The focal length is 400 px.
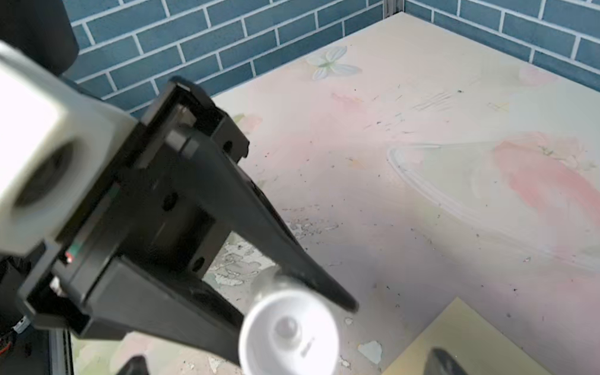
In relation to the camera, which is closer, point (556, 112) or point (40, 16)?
point (40, 16)

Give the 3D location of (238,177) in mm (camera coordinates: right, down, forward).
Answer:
(-23, -4, 147)

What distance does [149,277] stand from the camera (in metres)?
0.138

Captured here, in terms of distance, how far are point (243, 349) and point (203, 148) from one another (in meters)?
0.066

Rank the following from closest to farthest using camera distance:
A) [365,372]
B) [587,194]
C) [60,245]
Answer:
[60,245] → [365,372] → [587,194]

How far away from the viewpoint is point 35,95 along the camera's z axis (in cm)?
7.8

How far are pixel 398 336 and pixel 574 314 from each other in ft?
0.494

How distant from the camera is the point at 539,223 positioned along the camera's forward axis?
43.6 centimetres

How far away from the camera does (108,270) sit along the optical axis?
5.44 inches

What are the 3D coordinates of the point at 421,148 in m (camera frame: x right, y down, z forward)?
(0.159, -0.050, 0.536)

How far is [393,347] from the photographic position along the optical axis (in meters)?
0.373

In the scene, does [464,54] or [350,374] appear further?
[464,54]

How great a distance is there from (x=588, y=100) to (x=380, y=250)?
363 millimetres

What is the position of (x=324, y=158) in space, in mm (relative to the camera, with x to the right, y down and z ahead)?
(33, -39, 549)

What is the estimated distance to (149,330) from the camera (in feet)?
0.448

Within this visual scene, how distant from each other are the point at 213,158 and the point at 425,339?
29.9cm

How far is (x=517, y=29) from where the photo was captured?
65.3cm

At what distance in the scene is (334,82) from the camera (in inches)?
26.65

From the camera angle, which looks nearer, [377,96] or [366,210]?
[366,210]

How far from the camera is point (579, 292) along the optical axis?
15.09 inches

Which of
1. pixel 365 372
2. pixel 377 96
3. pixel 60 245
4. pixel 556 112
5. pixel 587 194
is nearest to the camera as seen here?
pixel 60 245

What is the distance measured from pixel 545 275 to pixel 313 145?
30.3 centimetres

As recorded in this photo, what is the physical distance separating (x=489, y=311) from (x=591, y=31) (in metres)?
0.421
